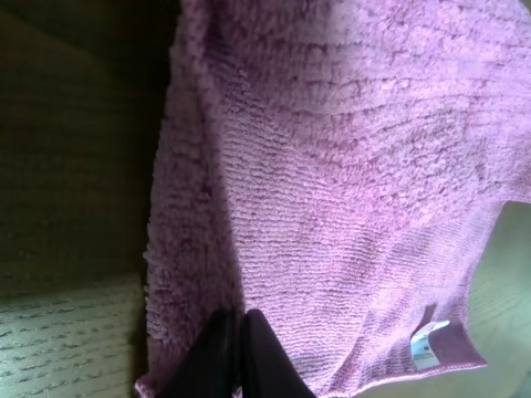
**Seen from the wrist camera, if the gripper carried a box over to the white tag at (x=426, y=360), which way would the gripper move, right or left?**
right

**If a printed copy of the photo were rotated by 180 degrees twice, where would the white tag at (x=426, y=360) be, right or left?**
right

